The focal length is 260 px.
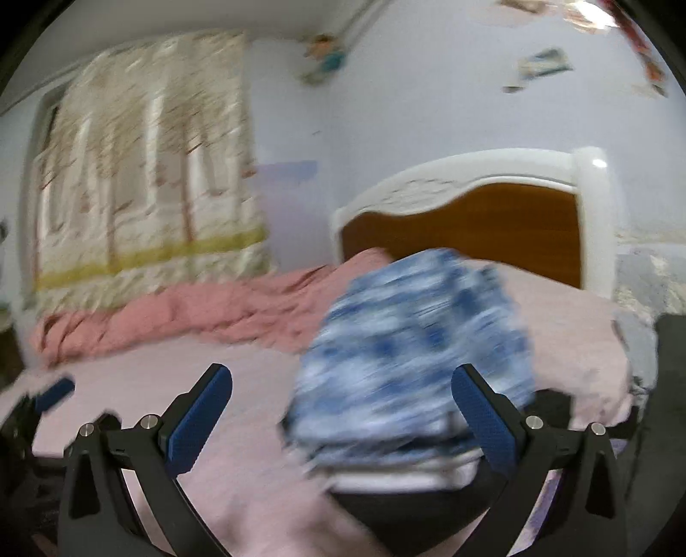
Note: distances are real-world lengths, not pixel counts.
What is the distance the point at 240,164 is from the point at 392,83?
903mm

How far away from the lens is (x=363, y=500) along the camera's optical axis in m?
0.189

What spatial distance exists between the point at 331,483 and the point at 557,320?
16.17 inches

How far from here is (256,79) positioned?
4.115ft

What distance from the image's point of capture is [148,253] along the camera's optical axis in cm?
100.5

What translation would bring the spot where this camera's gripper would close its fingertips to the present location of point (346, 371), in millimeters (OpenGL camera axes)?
(3, -29, -70)

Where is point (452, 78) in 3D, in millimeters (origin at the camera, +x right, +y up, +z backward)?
(417, 790, -687)

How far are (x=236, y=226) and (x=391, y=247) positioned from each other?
0.800 meters

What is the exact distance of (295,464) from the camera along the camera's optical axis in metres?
0.302

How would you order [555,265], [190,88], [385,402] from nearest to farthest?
[385,402]
[555,265]
[190,88]

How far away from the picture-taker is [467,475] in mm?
164

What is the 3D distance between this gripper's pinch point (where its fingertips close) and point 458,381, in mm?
58

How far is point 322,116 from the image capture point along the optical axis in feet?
4.913

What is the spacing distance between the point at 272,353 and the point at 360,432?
0.601m

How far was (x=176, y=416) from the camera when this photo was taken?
0.204ft

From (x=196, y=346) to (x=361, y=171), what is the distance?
3.761 feet

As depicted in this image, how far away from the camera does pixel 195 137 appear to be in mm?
1111

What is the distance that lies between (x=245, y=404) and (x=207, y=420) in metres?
0.462

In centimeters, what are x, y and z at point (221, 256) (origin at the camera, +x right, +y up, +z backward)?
(-61.6, 16.2, -125.5)

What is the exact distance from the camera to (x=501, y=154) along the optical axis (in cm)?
62.4

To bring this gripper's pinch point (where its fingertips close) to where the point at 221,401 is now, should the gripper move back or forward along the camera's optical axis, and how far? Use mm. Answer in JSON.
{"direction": "back", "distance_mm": 40}

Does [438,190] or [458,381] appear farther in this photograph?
[438,190]

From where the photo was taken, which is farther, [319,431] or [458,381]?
[319,431]

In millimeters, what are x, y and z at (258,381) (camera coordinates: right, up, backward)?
(-189, -216, -556)

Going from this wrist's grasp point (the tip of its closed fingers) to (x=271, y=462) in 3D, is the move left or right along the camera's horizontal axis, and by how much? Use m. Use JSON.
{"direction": "left", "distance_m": 0.101}

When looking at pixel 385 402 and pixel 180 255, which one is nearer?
pixel 385 402

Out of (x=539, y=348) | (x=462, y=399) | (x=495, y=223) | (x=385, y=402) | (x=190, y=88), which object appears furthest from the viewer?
(x=190, y=88)
